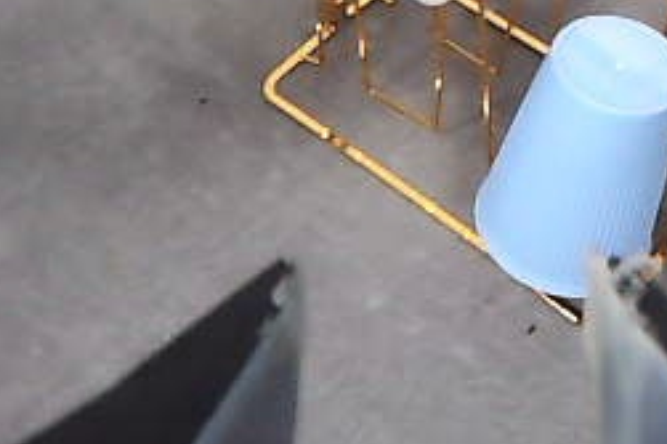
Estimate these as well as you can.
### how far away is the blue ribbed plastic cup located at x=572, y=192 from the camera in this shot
0.48 m

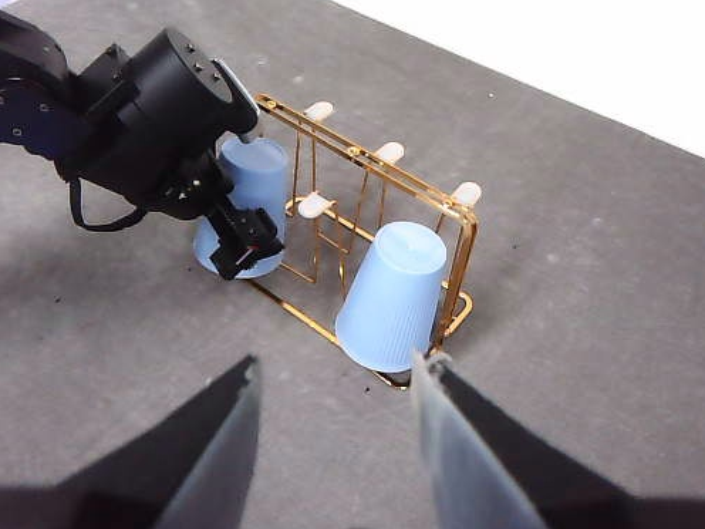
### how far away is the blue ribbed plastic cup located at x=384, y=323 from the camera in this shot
0.49 m

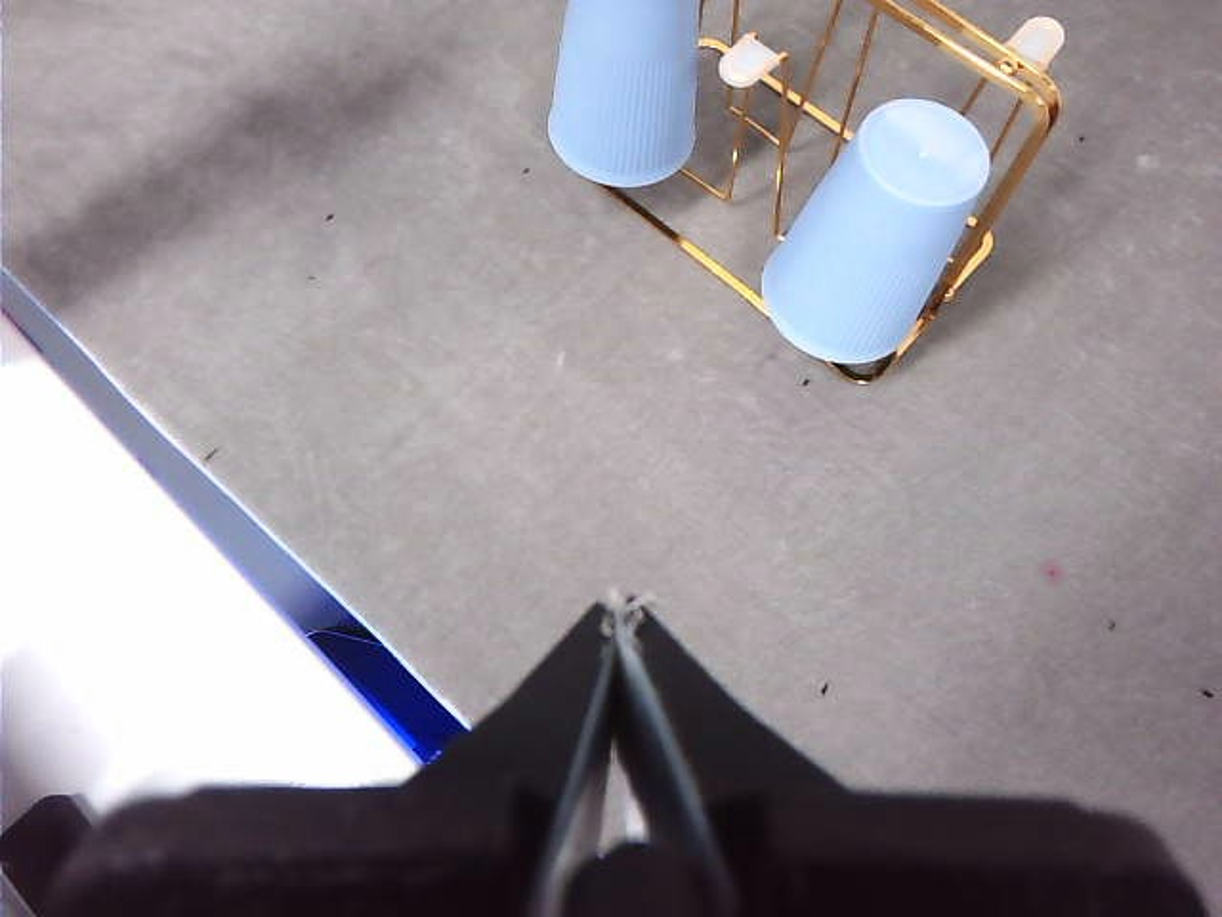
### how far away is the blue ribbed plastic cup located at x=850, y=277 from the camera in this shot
0.39 m

